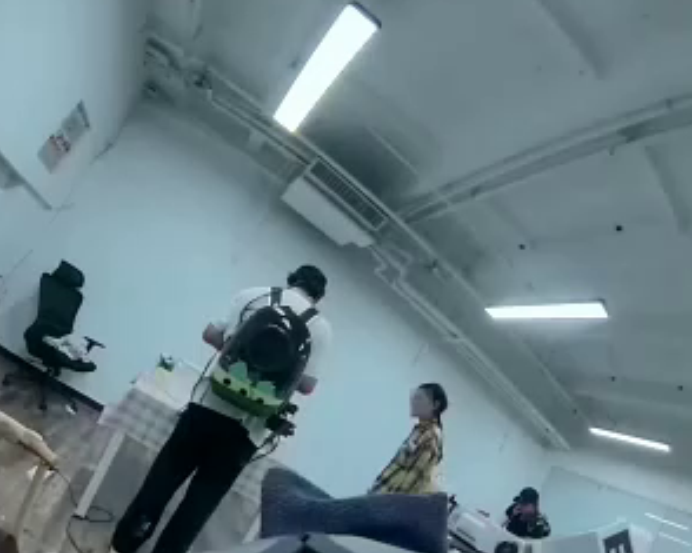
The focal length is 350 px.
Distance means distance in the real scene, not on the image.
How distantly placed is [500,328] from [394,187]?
231.6 centimetres

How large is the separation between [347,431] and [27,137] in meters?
4.005

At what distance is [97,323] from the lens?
287.5 centimetres

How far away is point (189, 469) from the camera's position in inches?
47.23

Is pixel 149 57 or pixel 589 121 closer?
pixel 589 121

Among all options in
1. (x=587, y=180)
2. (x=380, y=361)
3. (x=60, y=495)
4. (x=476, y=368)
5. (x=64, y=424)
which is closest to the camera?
(x=60, y=495)

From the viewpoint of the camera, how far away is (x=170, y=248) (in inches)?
130.31

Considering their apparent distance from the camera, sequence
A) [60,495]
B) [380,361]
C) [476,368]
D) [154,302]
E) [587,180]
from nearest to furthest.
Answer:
1. [60,495]
2. [587,180]
3. [154,302]
4. [380,361]
5. [476,368]

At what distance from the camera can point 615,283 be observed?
323.5 cm

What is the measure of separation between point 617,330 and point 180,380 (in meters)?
4.496

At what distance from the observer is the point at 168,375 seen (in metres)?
2.027

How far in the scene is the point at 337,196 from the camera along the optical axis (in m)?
3.466

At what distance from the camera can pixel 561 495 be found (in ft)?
14.844

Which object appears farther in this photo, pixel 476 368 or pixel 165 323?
pixel 476 368

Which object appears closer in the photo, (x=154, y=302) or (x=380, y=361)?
(x=154, y=302)

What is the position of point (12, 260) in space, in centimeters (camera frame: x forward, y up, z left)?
(255.3, 34.8, 303.3)

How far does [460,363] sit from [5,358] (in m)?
5.218

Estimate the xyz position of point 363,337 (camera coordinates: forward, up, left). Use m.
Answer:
(4.031, -0.686, -0.208)

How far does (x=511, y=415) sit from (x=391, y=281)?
9.705ft

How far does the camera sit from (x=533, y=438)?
16.490 ft

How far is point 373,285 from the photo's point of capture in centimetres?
421.4

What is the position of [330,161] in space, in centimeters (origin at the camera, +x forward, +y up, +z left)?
(314.0, 100.0, 12.0)

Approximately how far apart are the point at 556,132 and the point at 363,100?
4.823 ft
